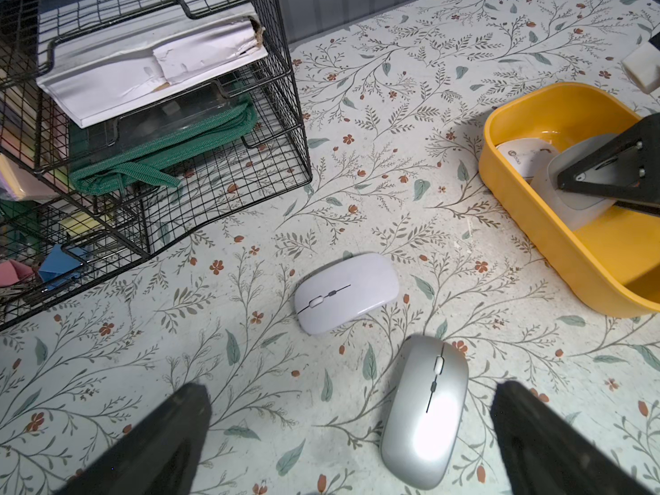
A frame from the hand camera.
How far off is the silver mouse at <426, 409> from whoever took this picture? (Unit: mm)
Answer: 254 mm.
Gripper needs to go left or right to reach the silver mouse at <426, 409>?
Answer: Right.
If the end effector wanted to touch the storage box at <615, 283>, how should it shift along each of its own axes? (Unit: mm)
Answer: 221 mm to the right, 63 mm down, 138 mm forward.
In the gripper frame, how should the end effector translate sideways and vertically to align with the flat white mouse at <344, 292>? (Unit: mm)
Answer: 2 mm to the left, 105 mm down.
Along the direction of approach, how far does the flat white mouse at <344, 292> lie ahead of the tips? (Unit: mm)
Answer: 179 mm.
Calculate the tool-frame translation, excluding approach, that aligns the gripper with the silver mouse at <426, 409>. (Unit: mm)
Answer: 67 mm to the right, 156 mm down.
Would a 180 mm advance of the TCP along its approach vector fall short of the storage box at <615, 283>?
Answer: No.
